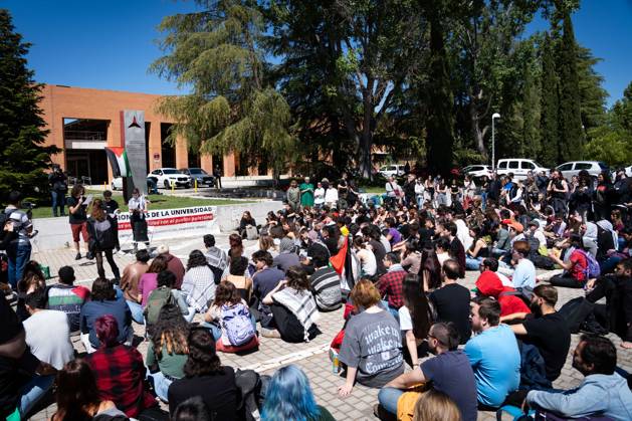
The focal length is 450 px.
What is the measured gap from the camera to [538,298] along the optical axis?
467 centimetres

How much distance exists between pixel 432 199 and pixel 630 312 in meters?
14.5

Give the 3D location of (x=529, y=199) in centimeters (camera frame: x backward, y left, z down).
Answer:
(-1858, -883, -46)

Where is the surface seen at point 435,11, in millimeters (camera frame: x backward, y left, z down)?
(-25609, -6831, -11366)

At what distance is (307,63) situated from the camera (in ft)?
93.1

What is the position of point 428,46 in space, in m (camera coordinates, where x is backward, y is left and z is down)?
(-29.80, -7.48, -10.89)

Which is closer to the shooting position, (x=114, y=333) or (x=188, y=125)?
(x=114, y=333)

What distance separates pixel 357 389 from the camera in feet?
16.1

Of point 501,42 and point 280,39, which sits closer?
point 280,39

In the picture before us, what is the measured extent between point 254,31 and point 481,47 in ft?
66.5

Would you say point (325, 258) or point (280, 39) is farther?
point (280, 39)

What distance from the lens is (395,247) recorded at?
10062mm

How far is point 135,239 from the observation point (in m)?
13.5

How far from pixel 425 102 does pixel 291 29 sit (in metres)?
10.3

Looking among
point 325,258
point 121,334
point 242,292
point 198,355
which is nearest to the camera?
point 198,355

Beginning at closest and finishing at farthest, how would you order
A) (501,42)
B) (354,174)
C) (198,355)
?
(198,355) → (354,174) → (501,42)

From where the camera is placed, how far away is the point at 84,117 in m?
41.9

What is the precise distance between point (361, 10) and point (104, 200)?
19118mm

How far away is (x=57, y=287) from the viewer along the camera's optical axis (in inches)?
237

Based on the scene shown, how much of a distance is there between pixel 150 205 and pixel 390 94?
1792 cm

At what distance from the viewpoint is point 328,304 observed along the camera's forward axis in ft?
25.7

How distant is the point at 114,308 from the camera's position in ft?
17.7

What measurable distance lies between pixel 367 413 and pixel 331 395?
21.4 inches
